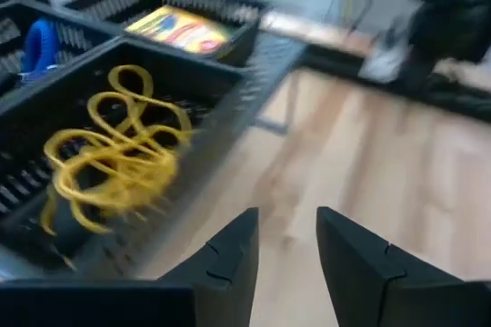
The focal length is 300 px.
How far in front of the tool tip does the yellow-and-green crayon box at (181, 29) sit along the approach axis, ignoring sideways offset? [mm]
201

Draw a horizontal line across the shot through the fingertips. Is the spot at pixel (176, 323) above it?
no

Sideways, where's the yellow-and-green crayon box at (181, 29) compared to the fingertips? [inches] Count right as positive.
-3.4

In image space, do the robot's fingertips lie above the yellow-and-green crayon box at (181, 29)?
no

